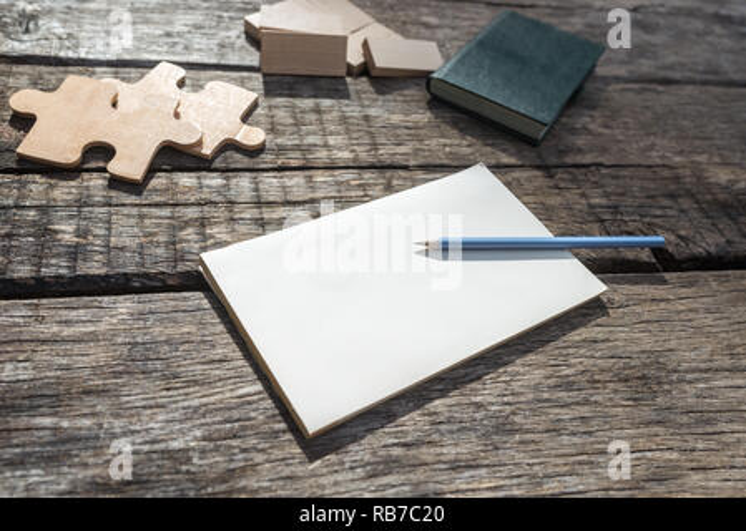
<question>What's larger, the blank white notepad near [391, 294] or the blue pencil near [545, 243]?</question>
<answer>blank white notepad</answer>
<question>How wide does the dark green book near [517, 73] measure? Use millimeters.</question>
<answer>115</answer>
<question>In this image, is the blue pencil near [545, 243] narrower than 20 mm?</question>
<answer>yes</answer>
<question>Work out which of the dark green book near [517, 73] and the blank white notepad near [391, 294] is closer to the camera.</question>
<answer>blank white notepad</answer>
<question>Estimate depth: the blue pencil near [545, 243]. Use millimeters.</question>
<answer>683</answer>
